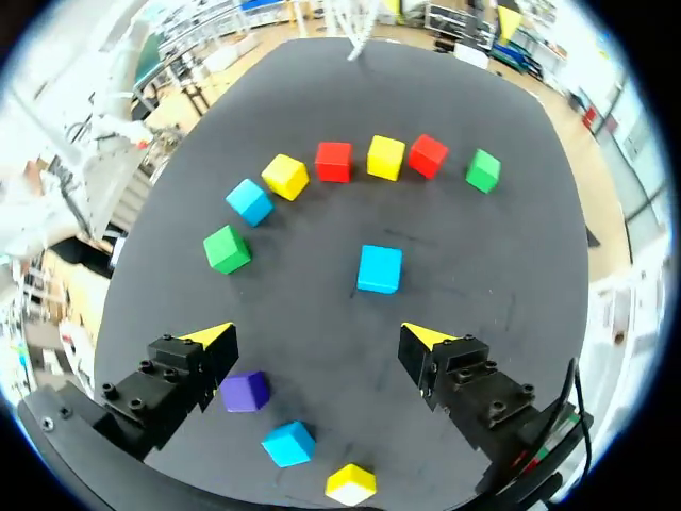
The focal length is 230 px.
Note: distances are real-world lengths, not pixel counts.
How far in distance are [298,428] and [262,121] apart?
14.33 inches

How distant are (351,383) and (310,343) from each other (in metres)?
0.050

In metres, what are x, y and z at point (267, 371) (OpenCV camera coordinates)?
(-0.052, 0.109, 0.173)

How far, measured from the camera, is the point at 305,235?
8.28 inches

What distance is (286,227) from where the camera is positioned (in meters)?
0.215

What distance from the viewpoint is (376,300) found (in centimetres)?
18.4

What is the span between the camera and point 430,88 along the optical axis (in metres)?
0.270

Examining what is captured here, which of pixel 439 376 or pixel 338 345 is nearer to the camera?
pixel 439 376

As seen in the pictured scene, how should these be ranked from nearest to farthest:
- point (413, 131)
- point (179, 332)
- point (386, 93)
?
point (179, 332) < point (413, 131) < point (386, 93)

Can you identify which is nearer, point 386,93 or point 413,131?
point 413,131

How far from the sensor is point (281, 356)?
0.177 m

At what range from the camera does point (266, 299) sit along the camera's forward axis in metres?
0.194

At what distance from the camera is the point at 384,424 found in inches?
5.73

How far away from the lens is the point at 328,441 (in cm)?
14.5

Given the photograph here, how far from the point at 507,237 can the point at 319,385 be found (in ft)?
0.781

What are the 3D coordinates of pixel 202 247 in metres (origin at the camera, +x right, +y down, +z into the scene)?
(-0.135, -0.001, 0.220)

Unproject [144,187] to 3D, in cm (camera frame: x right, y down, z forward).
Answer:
(-51.5, -17.1, 46.5)

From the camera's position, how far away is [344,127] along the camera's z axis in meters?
0.253

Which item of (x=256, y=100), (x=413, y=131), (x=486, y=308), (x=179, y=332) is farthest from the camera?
(x=256, y=100)

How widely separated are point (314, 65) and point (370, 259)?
39.3 centimetres

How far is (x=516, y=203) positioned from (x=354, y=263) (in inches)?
8.43

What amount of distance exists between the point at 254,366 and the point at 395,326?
5.07 inches
